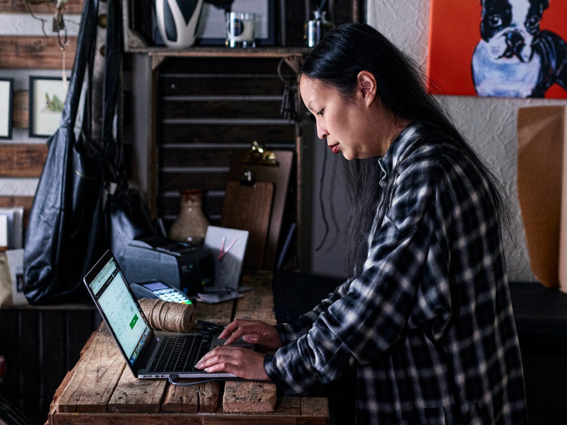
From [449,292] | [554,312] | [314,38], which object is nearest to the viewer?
[449,292]

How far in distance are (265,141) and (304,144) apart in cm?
19

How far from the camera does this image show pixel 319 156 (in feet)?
9.90

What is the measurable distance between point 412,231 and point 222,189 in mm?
1965

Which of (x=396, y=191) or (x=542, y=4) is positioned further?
(x=542, y=4)

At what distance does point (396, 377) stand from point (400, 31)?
177cm

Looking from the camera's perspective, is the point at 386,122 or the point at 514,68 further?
the point at 514,68

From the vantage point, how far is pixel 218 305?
250 cm

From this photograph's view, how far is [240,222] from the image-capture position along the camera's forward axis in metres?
3.07

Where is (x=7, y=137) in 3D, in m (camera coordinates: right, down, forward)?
(-1.21, -0.33, 3.10)

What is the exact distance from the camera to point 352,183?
5.87 ft

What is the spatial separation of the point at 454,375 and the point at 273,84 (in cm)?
199

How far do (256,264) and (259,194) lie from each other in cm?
31

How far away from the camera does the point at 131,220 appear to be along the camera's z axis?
109 inches

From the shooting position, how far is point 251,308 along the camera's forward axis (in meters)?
2.46

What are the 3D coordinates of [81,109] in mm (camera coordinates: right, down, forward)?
(-825, -420, 2861)

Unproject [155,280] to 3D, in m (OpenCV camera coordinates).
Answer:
(-0.45, 0.24, 2.45)

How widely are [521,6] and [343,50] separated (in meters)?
1.59

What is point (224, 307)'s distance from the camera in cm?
247

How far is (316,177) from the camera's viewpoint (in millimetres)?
3044

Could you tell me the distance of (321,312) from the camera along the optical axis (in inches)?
62.5

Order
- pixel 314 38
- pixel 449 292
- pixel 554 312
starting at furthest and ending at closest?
pixel 314 38, pixel 554 312, pixel 449 292
